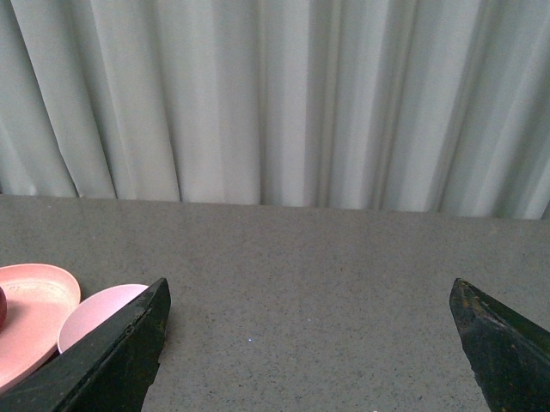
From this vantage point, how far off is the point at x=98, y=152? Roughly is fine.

0.70 m

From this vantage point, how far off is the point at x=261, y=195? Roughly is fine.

0.77 m

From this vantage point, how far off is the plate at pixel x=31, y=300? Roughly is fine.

0.49 m

